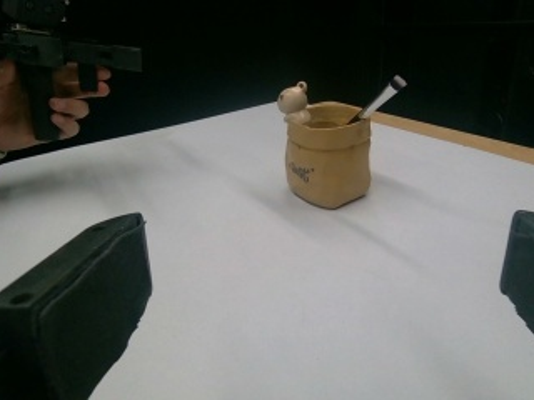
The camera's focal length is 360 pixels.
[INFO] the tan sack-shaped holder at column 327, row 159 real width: 7.4 cm
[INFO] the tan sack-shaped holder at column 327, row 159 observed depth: 30.8 cm
